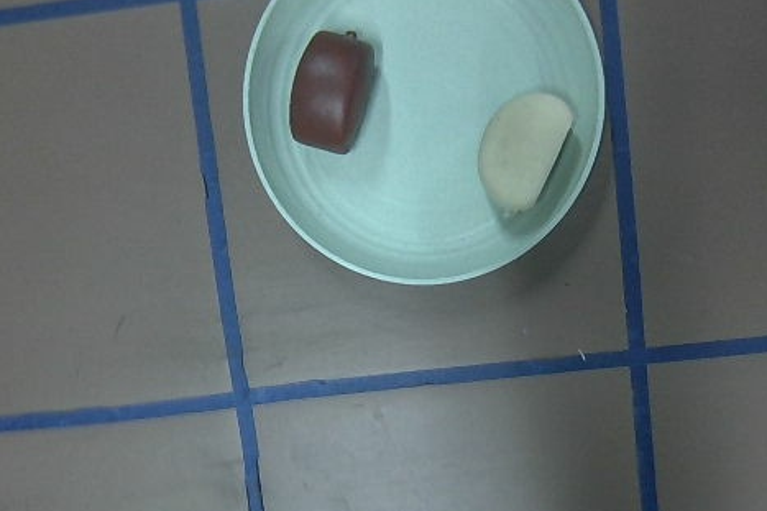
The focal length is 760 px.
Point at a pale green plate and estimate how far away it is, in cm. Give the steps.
Position in the image: (468, 32)
Edge pixels: (245, 120), (601, 120)
Size in pixels = 601 − 245 = 356 px
Physical size ≈ 19.7 cm
Depth = focal length × physical size ÷ size in pixels = 760 × 19.7 ÷ 356 = 42.1 cm
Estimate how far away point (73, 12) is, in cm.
44.7
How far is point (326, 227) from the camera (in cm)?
44.1
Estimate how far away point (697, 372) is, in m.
0.454
